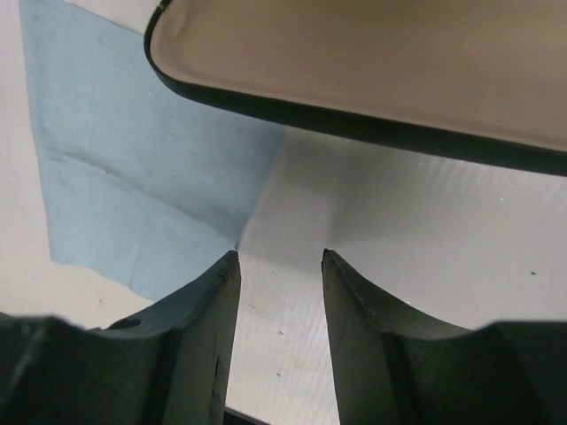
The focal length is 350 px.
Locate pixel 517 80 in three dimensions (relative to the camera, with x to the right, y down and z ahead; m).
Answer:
(0.080, -0.047, 0.118)

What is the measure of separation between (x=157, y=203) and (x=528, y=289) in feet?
0.57

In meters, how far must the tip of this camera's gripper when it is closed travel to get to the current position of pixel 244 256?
0.03

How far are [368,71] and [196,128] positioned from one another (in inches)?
3.10

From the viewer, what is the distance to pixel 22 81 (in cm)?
17.2

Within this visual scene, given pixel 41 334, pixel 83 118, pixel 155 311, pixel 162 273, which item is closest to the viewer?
pixel 41 334

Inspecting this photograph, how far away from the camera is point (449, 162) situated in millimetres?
133

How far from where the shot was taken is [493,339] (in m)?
0.04

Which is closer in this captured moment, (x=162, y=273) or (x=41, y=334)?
(x=41, y=334)

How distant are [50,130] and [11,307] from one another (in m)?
0.14

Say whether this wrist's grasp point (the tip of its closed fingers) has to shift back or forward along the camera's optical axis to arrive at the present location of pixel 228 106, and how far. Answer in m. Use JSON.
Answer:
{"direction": "back", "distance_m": 0.047}

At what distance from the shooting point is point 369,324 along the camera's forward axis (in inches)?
2.91

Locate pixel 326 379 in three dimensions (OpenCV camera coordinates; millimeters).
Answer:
(23, 87, 185)

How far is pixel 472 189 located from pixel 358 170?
0.04 metres

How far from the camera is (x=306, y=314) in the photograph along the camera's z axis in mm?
174

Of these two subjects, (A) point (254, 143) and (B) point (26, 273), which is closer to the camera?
(A) point (254, 143)

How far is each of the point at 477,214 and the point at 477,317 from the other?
4.8 centimetres

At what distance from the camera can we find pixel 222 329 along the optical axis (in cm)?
10.7

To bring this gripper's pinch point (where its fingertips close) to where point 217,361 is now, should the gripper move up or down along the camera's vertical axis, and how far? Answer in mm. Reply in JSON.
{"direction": "down", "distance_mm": 24}

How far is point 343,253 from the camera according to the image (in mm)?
158

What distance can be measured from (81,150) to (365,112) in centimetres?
15.2

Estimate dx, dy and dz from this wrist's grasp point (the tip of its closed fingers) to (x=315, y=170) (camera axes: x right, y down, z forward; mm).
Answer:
(15, -38, -1)

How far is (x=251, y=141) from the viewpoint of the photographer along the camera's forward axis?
15.1 centimetres

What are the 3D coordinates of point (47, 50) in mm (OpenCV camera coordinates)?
(-112, -79, 162)

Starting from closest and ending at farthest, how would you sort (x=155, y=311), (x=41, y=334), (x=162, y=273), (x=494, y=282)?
(x=41, y=334), (x=155, y=311), (x=494, y=282), (x=162, y=273)

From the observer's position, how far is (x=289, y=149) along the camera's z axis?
148mm

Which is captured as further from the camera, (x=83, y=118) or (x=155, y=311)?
(x=83, y=118)
